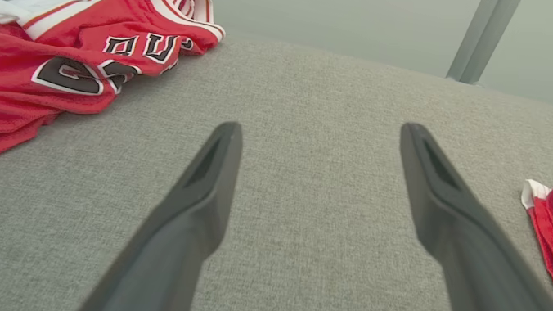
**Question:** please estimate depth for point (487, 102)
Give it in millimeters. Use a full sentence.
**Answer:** In camera coordinates, point (487, 102) has a depth of 426 mm.

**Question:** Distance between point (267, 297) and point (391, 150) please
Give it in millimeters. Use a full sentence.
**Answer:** In the real scene, point (267, 297) and point (391, 150) are separated by 159 mm, point to point.

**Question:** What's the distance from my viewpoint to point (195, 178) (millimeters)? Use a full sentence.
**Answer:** Point (195, 178) is at a depth of 88 mm.

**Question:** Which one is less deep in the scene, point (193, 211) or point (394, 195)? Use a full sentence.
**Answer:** Between point (394, 195) and point (193, 211), the nearer to the camera turns out to be point (193, 211).

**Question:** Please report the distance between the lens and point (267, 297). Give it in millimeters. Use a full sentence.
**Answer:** The camera sees point (267, 297) at a depth of 214 mm.

